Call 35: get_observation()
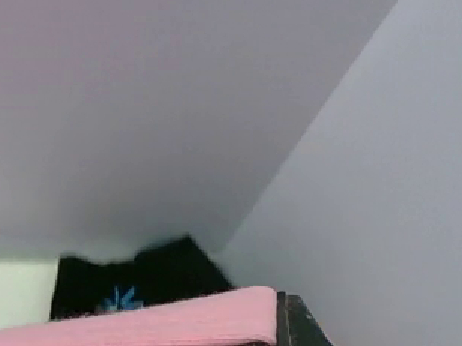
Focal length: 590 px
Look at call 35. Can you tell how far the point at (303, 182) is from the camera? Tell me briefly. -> It's about 0.701 m away.
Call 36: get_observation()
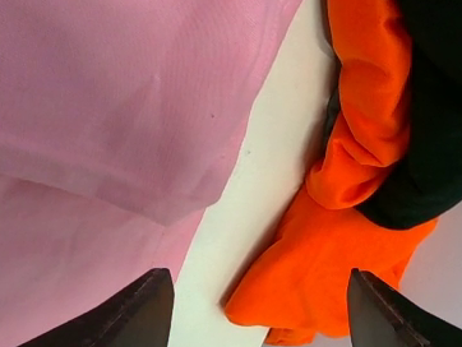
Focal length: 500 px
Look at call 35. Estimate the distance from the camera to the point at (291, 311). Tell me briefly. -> I'd estimate 0.123 m.
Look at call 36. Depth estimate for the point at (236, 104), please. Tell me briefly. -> Around 0.175 m.
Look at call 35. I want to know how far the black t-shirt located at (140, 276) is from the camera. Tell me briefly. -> Maybe 0.650 m.
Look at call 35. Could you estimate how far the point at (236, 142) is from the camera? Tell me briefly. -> 0.684 m, roughly.
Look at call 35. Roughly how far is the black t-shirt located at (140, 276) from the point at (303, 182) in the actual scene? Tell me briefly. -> Somewhere around 0.218 m.
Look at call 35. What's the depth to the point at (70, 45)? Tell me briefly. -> 0.530 m, roughly.
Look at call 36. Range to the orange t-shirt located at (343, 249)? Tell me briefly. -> It's about 0.302 m away.
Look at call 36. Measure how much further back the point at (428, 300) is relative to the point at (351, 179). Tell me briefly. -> Looks like 0.110 m.
